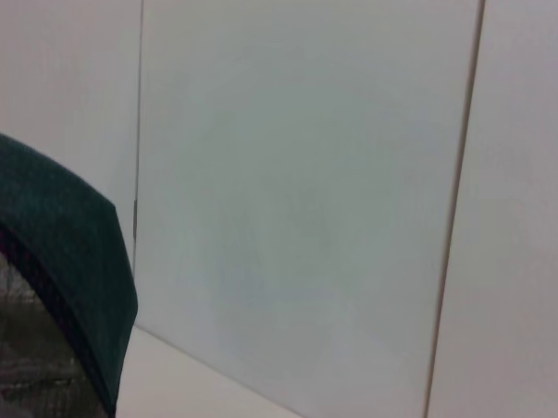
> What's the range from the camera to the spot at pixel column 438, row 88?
about 36 centimeters
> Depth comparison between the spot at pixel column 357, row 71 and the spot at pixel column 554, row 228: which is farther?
the spot at pixel column 357, row 71
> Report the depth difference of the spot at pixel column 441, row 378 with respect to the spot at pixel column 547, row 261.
about 6 centimeters
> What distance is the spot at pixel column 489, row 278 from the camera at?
about 35 centimeters
